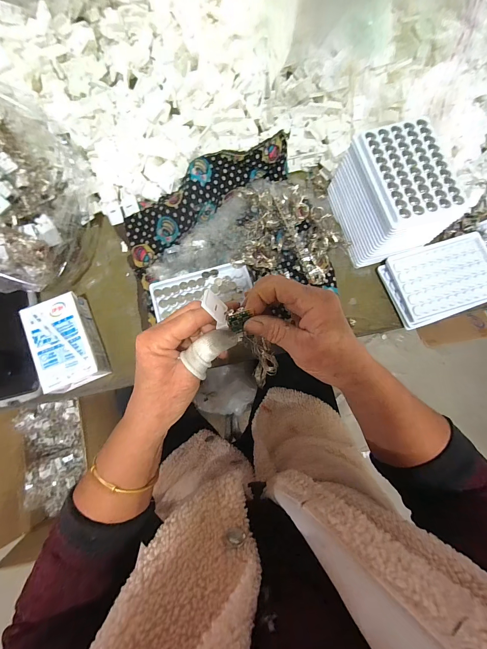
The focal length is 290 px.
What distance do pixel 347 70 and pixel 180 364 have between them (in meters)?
0.452

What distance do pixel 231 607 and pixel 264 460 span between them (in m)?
0.227

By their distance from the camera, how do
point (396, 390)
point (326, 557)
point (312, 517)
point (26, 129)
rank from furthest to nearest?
point (26, 129), point (396, 390), point (312, 517), point (326, 557)

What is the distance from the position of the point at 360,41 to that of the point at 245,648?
600 mm

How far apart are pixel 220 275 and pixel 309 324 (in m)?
0.181

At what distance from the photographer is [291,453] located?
424mm

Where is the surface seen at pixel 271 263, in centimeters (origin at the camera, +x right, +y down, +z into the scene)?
(3.8, -8.1, 38.5)

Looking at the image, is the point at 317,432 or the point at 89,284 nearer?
the point at 89,284

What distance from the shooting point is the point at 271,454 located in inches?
16.30

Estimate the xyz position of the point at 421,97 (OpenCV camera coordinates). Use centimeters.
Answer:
(23.1, -29.5, 37.7)

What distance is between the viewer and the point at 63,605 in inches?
9.30

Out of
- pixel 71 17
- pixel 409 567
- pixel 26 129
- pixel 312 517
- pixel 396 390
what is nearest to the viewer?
pixel 409 567

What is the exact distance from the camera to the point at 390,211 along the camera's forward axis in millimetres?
323

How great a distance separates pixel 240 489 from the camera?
0.900 ft

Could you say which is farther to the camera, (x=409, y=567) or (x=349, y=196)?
(x=349, y=196)

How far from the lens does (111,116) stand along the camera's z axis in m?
0.426

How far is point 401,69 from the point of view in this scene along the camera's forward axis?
38.0cm

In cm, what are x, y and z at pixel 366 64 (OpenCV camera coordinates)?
(16.4, -34.7, 38.7)

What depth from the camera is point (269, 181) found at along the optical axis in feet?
1.386

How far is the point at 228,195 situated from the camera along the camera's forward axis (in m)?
0.407

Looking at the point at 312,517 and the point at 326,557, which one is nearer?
the point at 326,557

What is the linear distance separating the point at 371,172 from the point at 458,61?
0.198 meters

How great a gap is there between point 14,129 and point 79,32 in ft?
0.635
